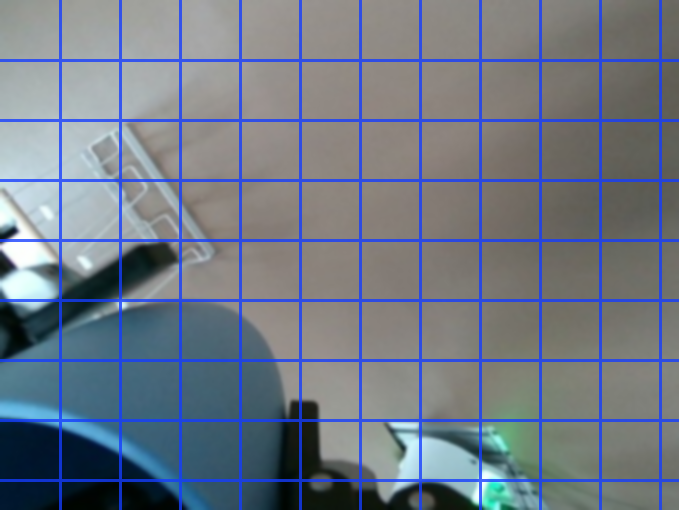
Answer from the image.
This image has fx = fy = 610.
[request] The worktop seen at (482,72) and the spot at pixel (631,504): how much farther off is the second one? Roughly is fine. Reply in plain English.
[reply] That's about 10 inches.
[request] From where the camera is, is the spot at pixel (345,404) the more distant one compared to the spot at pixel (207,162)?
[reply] Yes.
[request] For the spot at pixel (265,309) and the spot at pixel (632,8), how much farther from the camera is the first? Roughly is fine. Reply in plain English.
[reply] The spot at pixel (265,309) is 20 inches farther back.
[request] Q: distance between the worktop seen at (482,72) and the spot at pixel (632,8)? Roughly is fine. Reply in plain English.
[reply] I'd say 5 inches.
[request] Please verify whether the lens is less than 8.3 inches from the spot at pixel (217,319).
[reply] Yes.
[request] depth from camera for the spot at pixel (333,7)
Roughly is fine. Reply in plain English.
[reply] It's 22 inches away.
